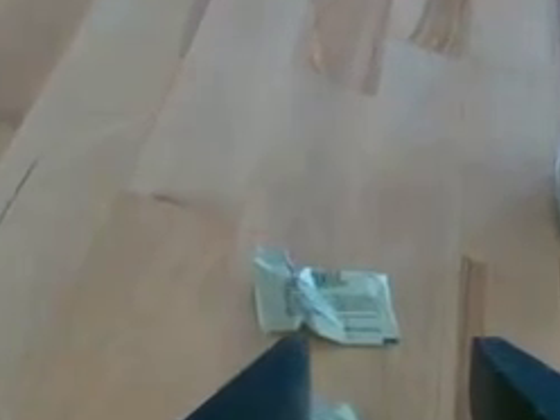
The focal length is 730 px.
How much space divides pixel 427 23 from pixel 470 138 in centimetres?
8.3

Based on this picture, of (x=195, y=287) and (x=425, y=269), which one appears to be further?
(x=425, y=269)

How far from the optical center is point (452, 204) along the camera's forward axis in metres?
0.308

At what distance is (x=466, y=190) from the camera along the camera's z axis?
314 millimetres

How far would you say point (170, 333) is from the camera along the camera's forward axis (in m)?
0.245

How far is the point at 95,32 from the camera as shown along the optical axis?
12.98 inches

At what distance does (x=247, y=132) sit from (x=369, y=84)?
0.070 m

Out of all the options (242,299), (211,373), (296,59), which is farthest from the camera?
(296,59)

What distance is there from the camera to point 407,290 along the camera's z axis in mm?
275

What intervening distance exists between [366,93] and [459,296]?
11.1 cm

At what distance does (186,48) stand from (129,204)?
0.305 feet

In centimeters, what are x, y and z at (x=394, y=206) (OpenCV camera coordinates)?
(4.7, -0.1, 30.0)

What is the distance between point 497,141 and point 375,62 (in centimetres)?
7.0

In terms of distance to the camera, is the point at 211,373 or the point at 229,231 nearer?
the point at 211,373

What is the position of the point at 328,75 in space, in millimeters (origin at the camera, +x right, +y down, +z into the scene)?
(23, -62, 344)

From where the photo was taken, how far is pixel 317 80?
0.340 metres

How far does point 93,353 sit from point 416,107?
18.7 centimetres

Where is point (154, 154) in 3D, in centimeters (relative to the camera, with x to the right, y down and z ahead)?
(-4.8, -2.1, 29.3)

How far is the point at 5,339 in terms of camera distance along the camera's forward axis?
0.233 m

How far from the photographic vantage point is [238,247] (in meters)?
0.272

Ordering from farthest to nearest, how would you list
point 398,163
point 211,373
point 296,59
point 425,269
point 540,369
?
1. point 296,59
2. point 398,163
3. point 425,269
4. point 211,373
5. point 540,369

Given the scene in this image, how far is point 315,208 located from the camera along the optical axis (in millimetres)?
291

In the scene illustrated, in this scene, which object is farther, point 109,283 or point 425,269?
point 425,269
